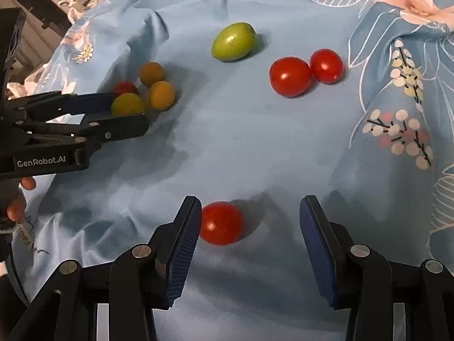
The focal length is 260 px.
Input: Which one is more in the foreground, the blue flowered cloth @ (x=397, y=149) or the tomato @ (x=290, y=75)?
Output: blue flowered cloth
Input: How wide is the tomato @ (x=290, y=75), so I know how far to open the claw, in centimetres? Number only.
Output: 3.2
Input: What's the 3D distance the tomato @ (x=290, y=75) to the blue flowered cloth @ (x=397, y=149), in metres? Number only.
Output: 0.093
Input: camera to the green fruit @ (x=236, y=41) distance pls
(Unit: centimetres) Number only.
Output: 22.0
